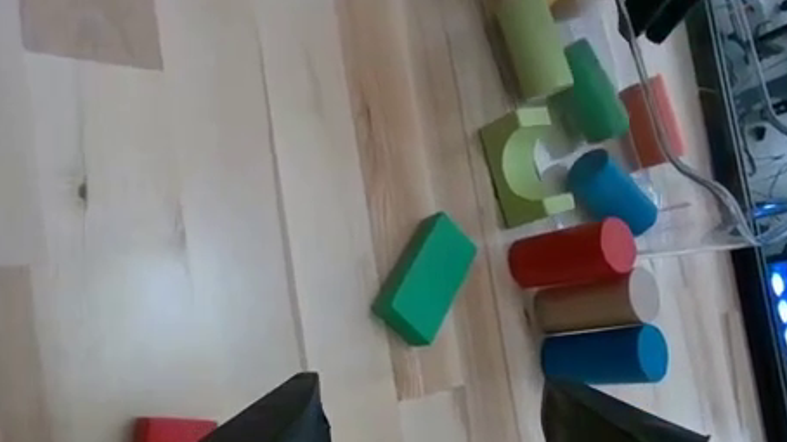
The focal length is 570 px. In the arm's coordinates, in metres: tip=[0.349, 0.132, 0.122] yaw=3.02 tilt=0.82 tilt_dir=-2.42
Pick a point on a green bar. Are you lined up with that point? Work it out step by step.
Green bar: pixel (425, 276)
Spot straight below the gripper: (221, 409)
Error right in the image: about 0.088 m
Error up in the image: about 0.063 m
Image right, in the arm's axes = (cos(yaw), sin(yaw)) = (cos(3.02), sin(3.02)) = (-0.993, 0.121)
Image up, in the arm's axes = (-sin(yaw), cos(yaw)) = (-0.121, -0.993)
Move = error right * image right + error up * image up = 0.088 * (-0.993, 0.121) + 0.063 * (-0.121, -0.993) = (-0.095, -0.052) m
Target = tip + move = (0.349, 0.132) + (-0.095, -0.052) = (0.254, 0.080) m
Length of the move = sqrt((-0.095)^2 + (-0.052)^2) = 0.108 m
Lined up (within 0.02 m)? 0.108 >= 0.02, so no
